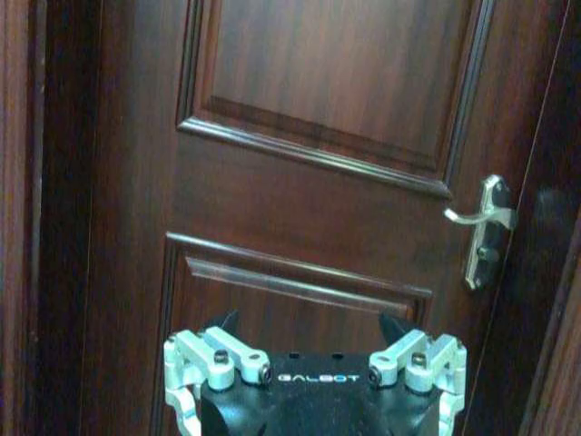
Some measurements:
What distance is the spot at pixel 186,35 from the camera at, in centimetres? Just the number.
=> 43.6
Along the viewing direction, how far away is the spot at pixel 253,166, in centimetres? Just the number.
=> 46.6
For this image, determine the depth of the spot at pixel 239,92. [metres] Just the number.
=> 0.451
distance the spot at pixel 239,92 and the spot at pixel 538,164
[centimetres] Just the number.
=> 48.7
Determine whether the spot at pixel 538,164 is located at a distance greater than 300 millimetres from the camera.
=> yes
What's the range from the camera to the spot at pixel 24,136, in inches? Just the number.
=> 13.4
